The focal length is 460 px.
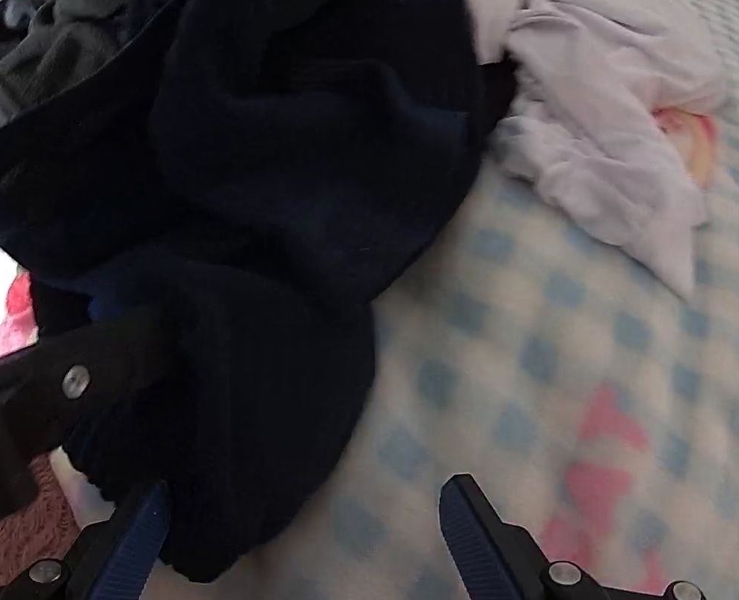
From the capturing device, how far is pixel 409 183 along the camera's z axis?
14.5 cm

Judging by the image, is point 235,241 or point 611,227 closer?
point 235,241

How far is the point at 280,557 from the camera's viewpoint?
4.83 inches

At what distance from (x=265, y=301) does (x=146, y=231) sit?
4.4 centimetres

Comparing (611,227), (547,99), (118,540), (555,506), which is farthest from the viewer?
(547,99)

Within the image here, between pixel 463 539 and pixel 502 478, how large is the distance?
41 mm

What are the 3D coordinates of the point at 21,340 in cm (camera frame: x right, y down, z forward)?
(-15.7, 1.4, 16.5)

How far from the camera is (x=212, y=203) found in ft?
0.384

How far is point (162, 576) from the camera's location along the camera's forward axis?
12.1 cm

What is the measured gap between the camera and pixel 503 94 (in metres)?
0.205

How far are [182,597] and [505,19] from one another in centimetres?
29.0

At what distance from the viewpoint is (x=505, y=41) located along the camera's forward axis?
202 mm

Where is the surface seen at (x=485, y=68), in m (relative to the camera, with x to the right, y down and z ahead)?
(0.061, -0.118, 0.208)

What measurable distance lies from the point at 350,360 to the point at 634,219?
123mm

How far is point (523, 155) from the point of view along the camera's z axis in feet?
0.566

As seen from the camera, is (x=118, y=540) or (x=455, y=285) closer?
(x=118, y=540)

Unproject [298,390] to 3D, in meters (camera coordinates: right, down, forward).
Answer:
(-0.019, 0.024, 0.121)

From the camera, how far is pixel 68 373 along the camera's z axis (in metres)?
0.075

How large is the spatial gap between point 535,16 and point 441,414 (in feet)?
0.666

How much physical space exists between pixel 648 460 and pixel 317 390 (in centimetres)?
11.1

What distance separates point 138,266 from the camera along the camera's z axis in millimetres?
111

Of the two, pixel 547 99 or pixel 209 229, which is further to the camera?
pixel 547 99

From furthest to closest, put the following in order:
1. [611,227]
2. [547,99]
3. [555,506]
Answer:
[547,99], [611,227], [555,506]
